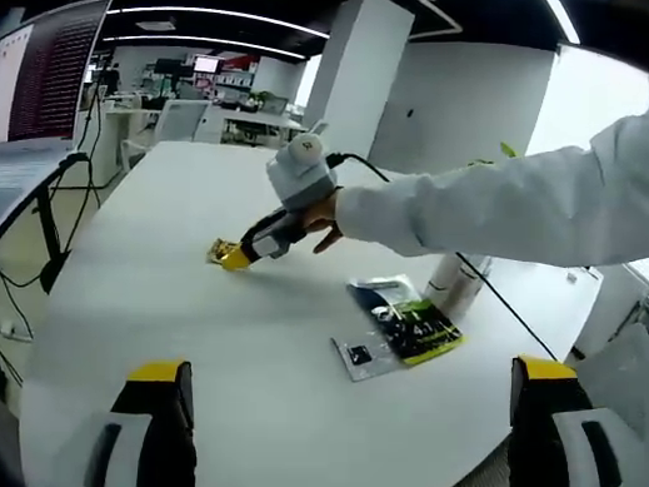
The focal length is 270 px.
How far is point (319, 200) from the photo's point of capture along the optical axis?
303mm

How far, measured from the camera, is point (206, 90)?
4.179 meters

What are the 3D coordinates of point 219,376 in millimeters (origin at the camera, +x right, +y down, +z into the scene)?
(-100, 122, 210)

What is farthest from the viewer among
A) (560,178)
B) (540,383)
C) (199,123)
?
(199,123)

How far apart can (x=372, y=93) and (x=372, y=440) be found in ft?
10.555

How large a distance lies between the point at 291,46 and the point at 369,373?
6773 mm

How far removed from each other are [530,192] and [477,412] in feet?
0.789

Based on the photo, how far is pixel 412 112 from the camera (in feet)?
10.553

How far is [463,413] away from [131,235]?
51.4 cm

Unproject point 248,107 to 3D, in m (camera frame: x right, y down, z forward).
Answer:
(-0.937, -1.591, 2.745)

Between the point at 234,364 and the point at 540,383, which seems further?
the point at 234,364

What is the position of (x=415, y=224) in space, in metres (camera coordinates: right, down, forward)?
(0.090, -0.019, 0.251)

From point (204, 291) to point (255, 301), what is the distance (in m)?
0.066

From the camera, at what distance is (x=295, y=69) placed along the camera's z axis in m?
5.450

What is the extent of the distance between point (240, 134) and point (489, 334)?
12.687 feet

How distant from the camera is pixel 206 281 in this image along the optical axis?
0.317 m

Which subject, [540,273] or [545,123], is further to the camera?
[545,123]

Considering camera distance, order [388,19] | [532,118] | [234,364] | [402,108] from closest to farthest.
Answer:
1. [234,364]
2. [532,118]
3. [388,19]
4. [402,108]

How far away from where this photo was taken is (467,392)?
24.1 cm

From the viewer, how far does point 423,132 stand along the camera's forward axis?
3.064 metres

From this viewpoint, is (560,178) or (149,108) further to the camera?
(149,108)

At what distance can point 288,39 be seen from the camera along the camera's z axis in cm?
467.9

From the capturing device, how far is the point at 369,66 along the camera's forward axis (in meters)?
2.519
